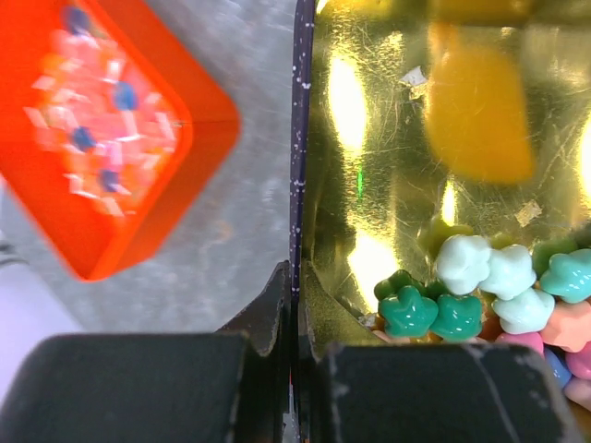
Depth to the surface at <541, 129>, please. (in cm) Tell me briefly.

That's 16 centimetres.

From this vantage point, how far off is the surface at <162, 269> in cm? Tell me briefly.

I'd estimate 33 centimetres.

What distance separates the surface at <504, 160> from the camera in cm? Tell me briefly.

Roughly 16 centimetres from the viewpoint.

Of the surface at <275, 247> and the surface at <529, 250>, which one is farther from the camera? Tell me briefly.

The surface at <275, 247> is more distant.

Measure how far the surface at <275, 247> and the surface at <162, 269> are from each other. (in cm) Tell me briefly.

It comes to 13 centimetres.

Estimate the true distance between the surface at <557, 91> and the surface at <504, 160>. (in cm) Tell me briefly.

It comes to 3 centimetres.

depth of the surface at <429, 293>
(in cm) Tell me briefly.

The depth is 18 centimetres.

